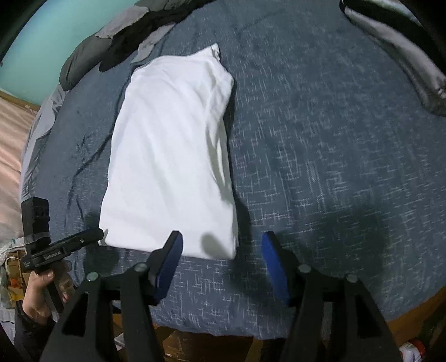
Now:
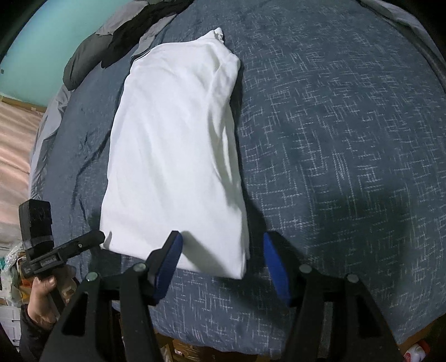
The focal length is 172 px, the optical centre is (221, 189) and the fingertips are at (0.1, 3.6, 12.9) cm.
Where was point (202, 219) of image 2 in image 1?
[201, 215]
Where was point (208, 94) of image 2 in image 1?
[206, 111]
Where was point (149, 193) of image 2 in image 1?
[152, 193]
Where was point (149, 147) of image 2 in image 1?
[152, 153]
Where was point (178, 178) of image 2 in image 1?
[179, 181]
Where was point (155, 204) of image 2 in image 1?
[157, 203]
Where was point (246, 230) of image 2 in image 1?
[236, 223]
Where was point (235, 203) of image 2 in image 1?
[228, 201]
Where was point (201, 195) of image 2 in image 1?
[199, 194]
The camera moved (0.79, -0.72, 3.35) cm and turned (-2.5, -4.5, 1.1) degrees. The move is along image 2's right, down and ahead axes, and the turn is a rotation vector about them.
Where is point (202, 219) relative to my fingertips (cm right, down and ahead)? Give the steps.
Same point in image 1: (201, 215)
Lens distortion: too large to triangulate
Estimated depth ≈ 12.8 cm
Right of the camera = (x − centre x) × depth ÷ focal length = (202 − 221) × 12.8 ÷ 172 = -1.4 cm
Down from the camera = (y − centre y) × depth ÷ focal length = (219 − 189) × 12.8 ÷ 172 = 2.2 cm
Offset = (right, down, depth) − fingertips = (-1.4, 2.2, 12.8) − (0.1, 3.6, 12.9) = (-1.5, -1.4, -0.1) cm
Between the fingers? maybe
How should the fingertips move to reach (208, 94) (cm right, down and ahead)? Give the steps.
Same point in image 1: (206, 111)
Lens distortion: large, but it mostly cancels out here
With the camera's turn undone = (206, 111) rotated by (2.5, 4.5, -1.1) degrees = (218, 102)
Parallax in x = 218 − 208 = 10 px
Pixels from centre = 218 − 221 = -3 px
Depth = (focal length × move right − pixels from centre × move ahead) ÷ parallax = (172 × 0.79 − (-3) × 3.35) ÷ 10 = (135.88 − (-10.05)) ÷ 10 = 145.93 ÷ 10 = 14.6 cm
Right of the camera ≈ -1.2 cm
Down from the camera ≈ -9.1 cm
Offset = (right, down, depth) − fingertips = (-1.2, -9.1, 14.6) − (0.1, 3.6, 12.9) = (-1.3, -12.7, 1.7) cm
Between the fingers? no
